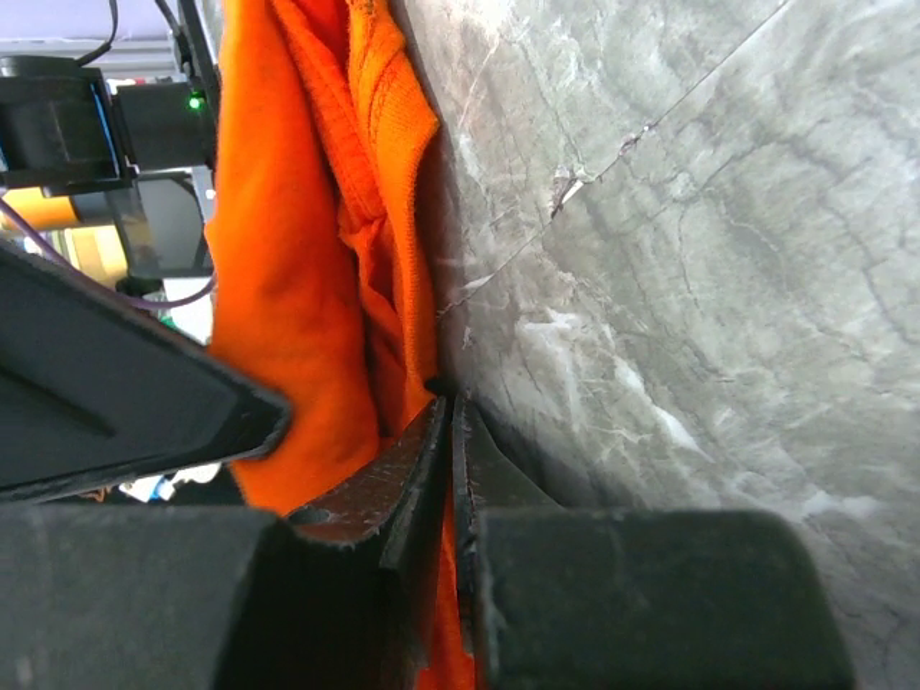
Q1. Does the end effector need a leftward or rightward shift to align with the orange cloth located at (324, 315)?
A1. left

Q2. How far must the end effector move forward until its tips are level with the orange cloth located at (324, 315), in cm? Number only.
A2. 1.8

